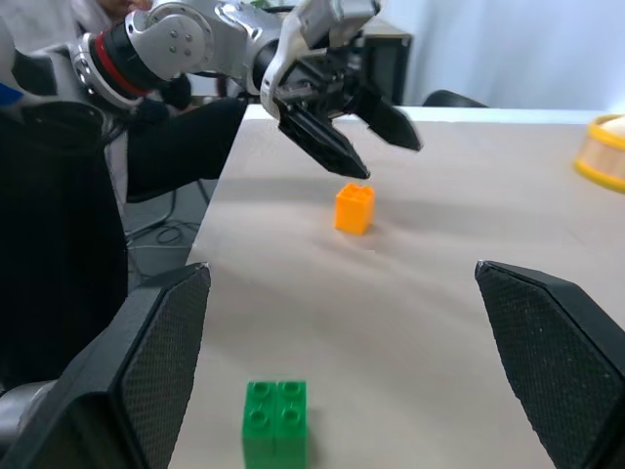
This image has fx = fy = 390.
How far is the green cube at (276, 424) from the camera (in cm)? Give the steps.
Physical size ≈ 2.9 cm
Edge pixels: (242, 424), (307, 424)
Size in the image = 307 − 242 = 65 px
Depth = focal length × physical size ÷ size in the image = 390 × 2.9 ÷ 65 = 17.4 cm
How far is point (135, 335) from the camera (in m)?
0.064
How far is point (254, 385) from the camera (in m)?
0.184
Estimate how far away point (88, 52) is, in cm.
31.5
